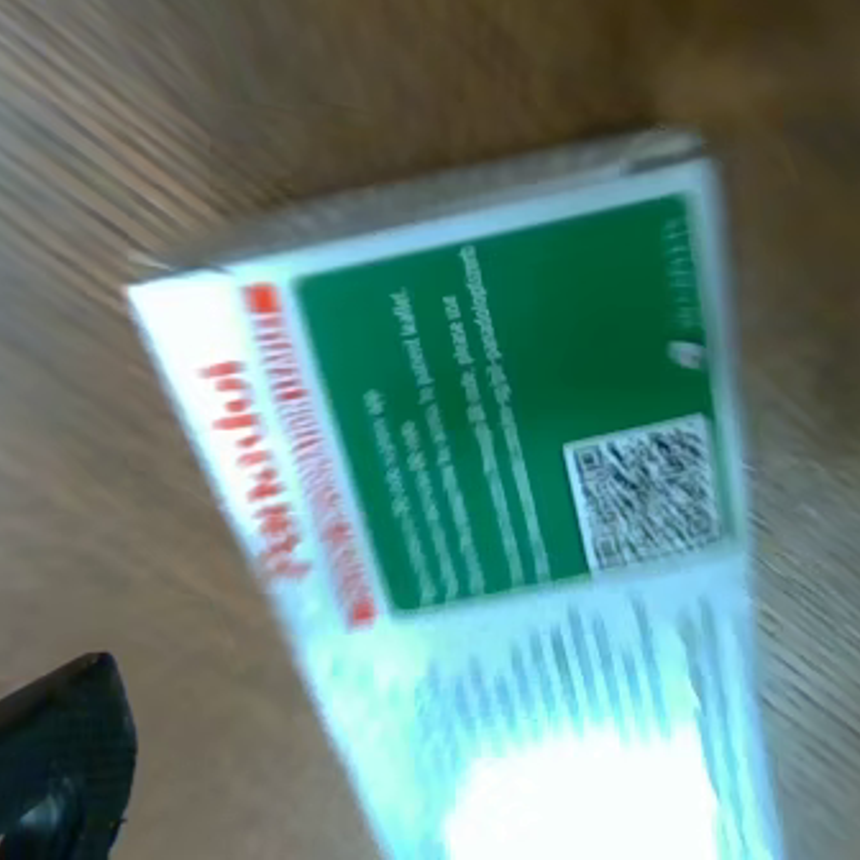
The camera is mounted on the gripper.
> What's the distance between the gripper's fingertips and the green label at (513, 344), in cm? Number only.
4.5
